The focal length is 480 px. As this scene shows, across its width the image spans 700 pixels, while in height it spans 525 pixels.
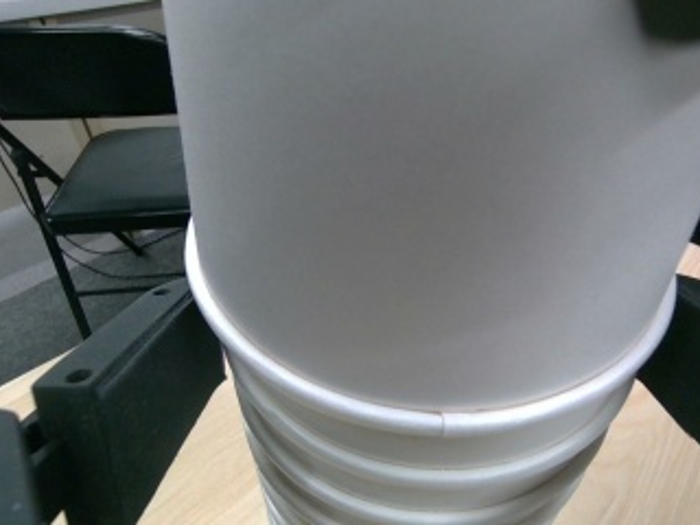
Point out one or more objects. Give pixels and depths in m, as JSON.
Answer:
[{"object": "stacked rims", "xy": [434, 449], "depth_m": 0.061}]

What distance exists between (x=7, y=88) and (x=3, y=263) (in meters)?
0.840

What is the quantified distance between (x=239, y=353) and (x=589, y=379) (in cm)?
4.7

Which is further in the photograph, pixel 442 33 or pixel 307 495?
pixel 307 495

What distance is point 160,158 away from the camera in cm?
113.2

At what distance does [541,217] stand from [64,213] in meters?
1.115

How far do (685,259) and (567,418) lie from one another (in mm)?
517

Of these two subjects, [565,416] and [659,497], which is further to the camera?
[659,497]

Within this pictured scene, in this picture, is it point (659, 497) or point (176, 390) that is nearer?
point (176, 390)

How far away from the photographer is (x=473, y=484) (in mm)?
65

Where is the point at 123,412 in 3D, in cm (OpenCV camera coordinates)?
(-3.2, 2.1, 6.9)

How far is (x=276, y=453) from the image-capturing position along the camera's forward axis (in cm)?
7.6

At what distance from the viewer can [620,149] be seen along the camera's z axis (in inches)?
1.59

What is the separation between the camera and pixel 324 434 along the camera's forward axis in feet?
0.217

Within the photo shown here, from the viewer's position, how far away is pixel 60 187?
1056 millimetres

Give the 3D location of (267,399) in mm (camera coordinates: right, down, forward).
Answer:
(-11, 19, 68)

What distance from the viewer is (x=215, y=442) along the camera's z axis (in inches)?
13.31

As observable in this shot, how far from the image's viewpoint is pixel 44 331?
1306 mm
